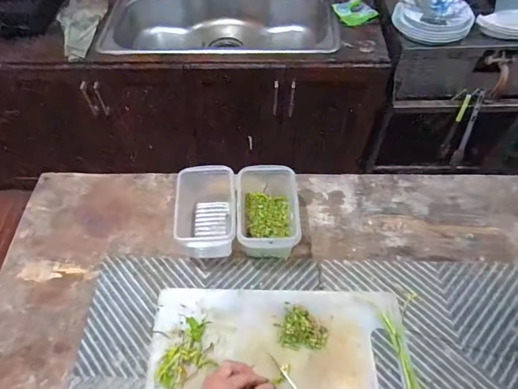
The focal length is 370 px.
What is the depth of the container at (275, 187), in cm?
68.3
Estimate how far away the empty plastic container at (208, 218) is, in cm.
69.7
